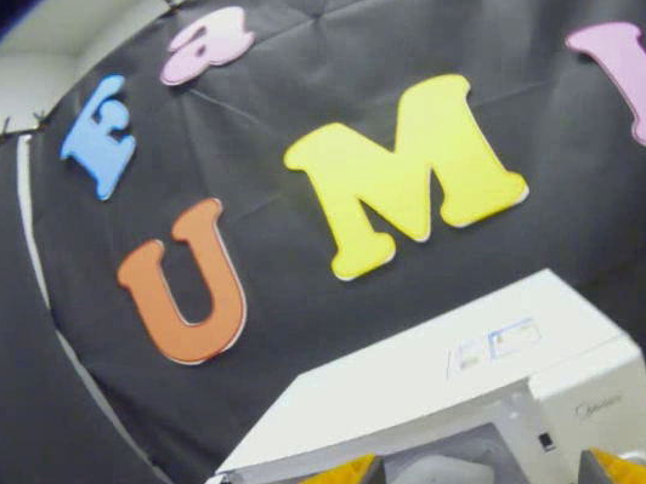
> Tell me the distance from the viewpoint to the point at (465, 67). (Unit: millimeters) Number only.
602
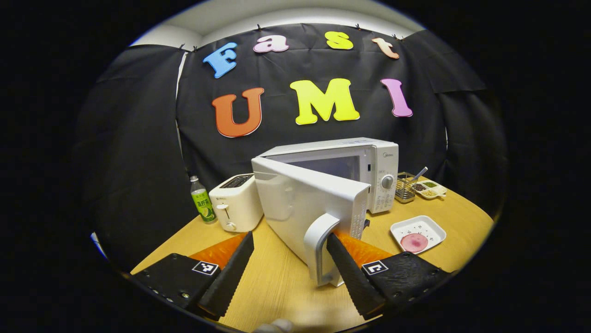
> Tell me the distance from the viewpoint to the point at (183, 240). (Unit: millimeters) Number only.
329
